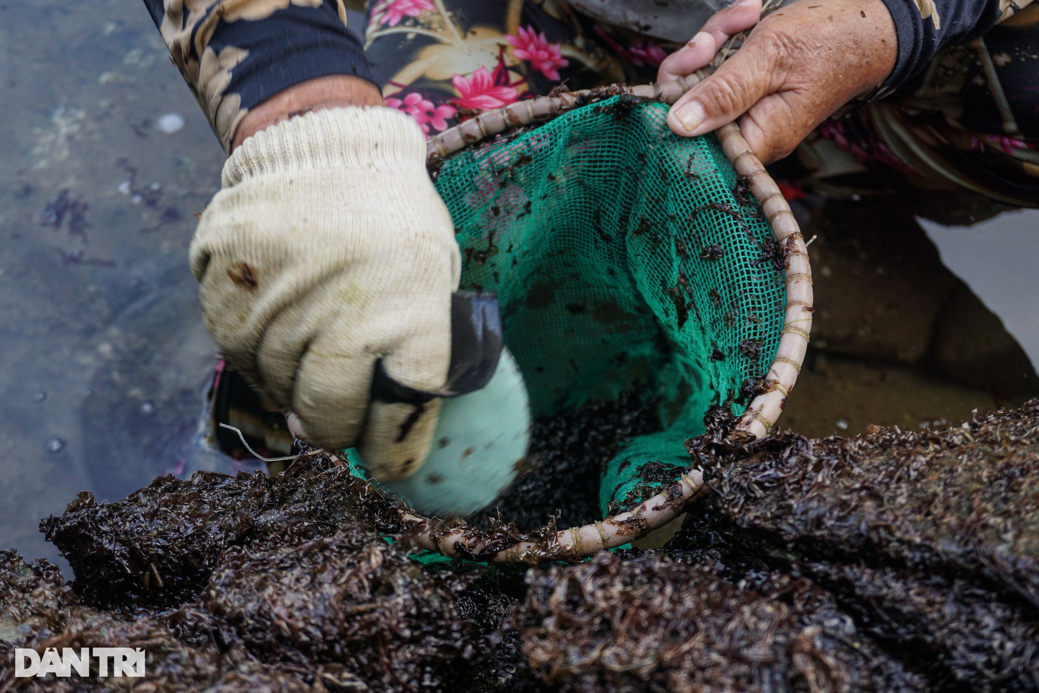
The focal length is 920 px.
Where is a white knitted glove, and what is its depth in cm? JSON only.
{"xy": [335, 276], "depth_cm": 33.7}
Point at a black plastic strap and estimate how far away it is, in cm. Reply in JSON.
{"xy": [464, 352], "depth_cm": 36.6}
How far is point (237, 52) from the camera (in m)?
0.366
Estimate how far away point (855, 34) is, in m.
0.436
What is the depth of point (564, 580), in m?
0.293
